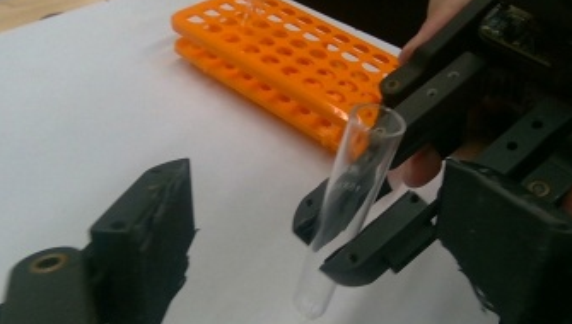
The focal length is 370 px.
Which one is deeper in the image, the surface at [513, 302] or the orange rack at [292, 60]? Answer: The orange rack at [292, 60].
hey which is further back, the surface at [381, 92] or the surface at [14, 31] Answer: The surface at [14, 31].
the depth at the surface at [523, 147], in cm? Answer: 11.5 centimeters.
